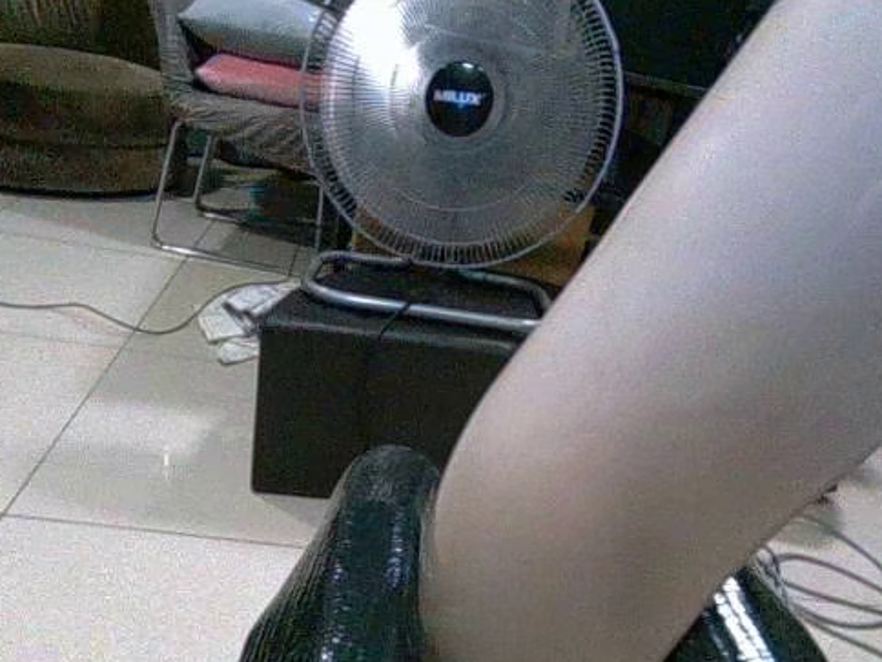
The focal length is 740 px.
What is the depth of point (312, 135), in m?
0.994
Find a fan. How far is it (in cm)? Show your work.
Location: (458, 97)
Endpoints: (308, 156), (609, 156)
Apparent span = 609 - 308 = 301 px
Actual span ~ 40.5 cm
Depth = focal length * actual span / apparent span = 740 * 40.5 / 301 = 99.6 cm
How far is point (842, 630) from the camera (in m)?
1.096
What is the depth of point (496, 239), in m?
1.020
